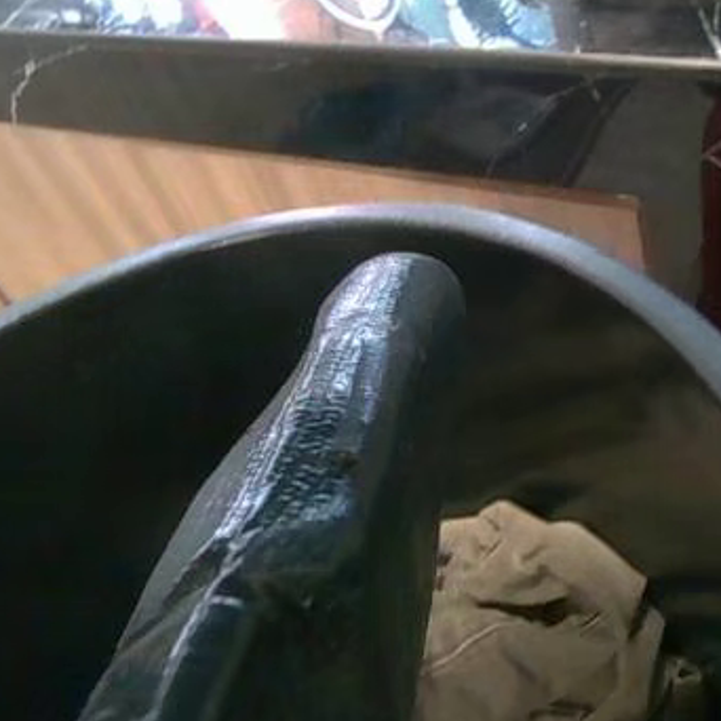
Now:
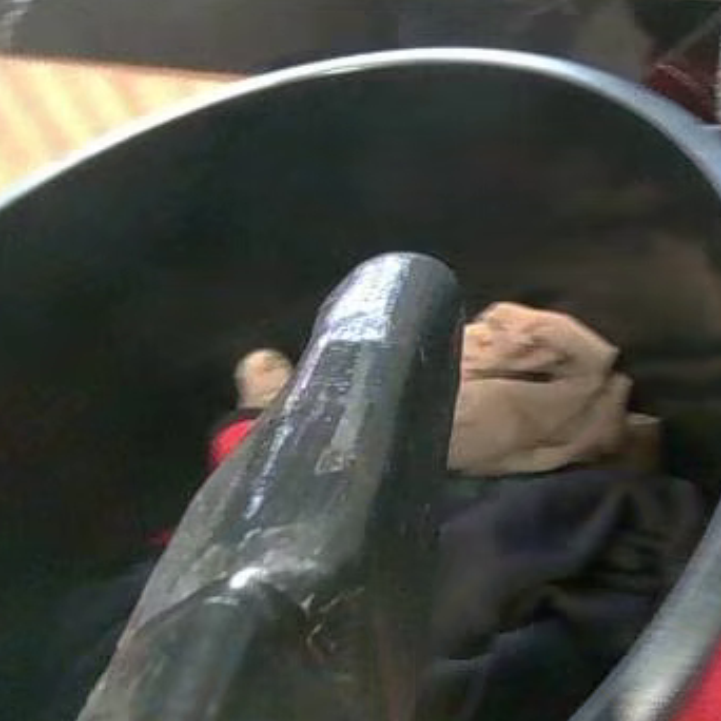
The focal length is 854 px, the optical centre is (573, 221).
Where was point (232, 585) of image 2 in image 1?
on the gripper
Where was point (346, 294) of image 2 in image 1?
on the gripper
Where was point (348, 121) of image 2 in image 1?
[282, 291]
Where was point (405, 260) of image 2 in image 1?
on the gripper
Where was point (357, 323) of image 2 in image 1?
on the gripper
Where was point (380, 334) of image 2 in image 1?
on the gripper
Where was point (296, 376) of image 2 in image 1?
on the gripper
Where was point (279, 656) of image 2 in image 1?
on the gripper
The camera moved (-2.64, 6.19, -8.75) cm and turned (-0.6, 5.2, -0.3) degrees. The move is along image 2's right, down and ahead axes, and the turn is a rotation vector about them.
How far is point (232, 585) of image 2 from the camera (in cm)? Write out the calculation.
Match in image 1: it moves with the camera, so can't triangulate
Depth ≈ 5.6 cm
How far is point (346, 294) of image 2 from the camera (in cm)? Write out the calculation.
Match in image 1: it moves with the camera, so can't triangulate
Depth ≈ 8.2 cm
